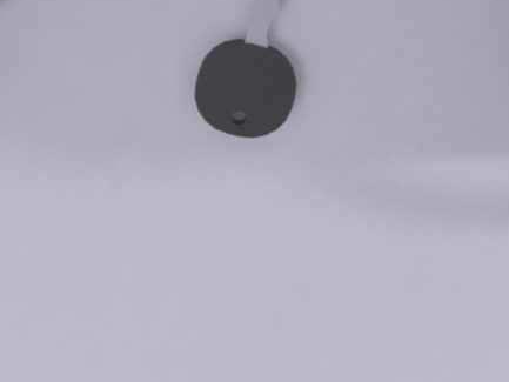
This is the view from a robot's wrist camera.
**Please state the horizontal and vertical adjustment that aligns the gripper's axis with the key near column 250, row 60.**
1.0 cm to the left, then 0.0 cm up.

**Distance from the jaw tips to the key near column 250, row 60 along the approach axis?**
Approximately 10.3 cm.

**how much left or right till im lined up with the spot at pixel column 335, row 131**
1.3 cm to the right.

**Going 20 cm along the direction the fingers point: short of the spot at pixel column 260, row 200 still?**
No.

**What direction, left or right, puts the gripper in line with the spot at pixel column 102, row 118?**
Left.

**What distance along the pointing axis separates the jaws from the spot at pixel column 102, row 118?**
Approximately 10.4 cm.

